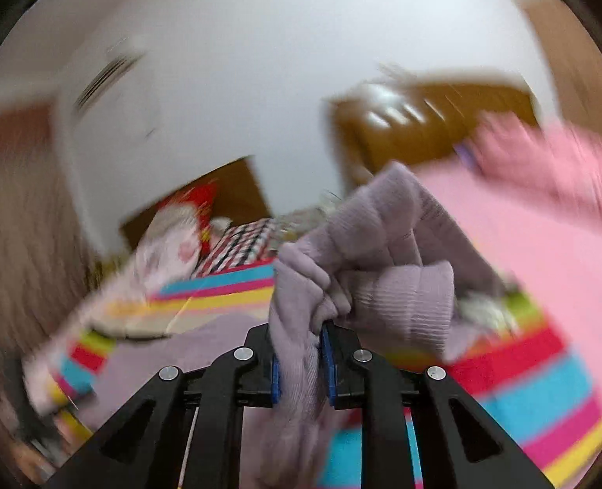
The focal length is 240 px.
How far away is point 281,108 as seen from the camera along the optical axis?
4.674ft

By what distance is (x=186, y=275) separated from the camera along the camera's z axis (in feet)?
3.753

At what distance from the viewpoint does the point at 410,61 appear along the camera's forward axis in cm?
117.7

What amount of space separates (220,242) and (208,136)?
0.779 m

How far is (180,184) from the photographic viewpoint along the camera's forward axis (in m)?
1.693

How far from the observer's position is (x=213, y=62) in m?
1.291

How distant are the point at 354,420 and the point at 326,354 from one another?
0.155 metres

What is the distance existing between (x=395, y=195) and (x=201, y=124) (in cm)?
180.9

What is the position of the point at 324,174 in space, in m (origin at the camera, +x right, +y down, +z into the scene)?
(0.156, -0.470, 1.578)

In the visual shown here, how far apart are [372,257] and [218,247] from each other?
1469mm

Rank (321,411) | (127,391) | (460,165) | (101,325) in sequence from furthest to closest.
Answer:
(460,165)
(101,325)
(127,391)
(321,411)

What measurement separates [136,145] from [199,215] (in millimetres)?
1016

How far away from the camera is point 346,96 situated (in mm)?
1349

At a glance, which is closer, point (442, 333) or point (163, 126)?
point (442, 333)

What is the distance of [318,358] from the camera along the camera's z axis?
0.290 ft

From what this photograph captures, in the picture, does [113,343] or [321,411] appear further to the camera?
[113,343]

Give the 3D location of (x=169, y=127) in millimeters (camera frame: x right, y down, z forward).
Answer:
(-1019, -912, 1517)

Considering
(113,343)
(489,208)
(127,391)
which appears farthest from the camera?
(489,208)

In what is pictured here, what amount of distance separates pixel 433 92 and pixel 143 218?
2477 millimetres

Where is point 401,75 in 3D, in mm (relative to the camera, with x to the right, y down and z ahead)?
(680, -1144, 1235)

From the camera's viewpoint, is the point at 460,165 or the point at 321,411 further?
the point at 460,165

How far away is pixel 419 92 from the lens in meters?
1.201

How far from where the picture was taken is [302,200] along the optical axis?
1.665 meters
